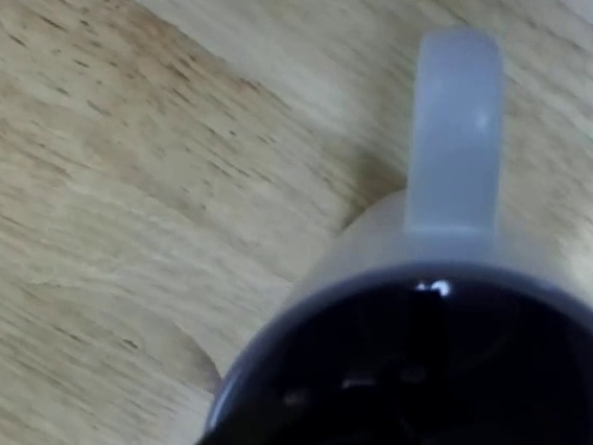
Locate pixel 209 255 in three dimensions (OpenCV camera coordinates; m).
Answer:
(-0.029, 0.011, 0.265)

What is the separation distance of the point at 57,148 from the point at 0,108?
0.02 meters

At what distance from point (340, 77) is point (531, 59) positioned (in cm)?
6.0

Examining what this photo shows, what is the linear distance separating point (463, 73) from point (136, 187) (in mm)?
150

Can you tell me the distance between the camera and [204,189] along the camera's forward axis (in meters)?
0.26

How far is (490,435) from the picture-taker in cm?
9.8

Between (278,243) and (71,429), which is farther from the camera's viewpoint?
(71,429)

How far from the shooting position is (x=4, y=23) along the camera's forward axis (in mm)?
260

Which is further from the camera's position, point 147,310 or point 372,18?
point 147,310

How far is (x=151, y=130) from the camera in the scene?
0.849 ft

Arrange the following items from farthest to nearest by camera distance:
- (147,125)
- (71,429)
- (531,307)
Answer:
(71,429), (147,125), (531,307)

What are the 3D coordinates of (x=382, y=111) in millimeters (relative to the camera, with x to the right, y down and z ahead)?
(28, -35, 244)

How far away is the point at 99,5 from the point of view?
9.96 inches

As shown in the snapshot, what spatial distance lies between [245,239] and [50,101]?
0.250 feet

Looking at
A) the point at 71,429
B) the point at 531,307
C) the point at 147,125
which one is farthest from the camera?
the point at 71,429

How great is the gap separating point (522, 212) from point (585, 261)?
2.7cm

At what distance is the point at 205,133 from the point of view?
256 mm

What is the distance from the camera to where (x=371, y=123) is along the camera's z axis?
245mm

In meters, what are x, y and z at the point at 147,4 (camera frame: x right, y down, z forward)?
(-0.045, -0.068, 0.250)

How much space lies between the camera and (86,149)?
0.26 meters

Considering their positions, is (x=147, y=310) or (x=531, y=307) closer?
(x=531, y=307)

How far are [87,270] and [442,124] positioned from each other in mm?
169

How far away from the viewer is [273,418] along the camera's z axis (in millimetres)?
112
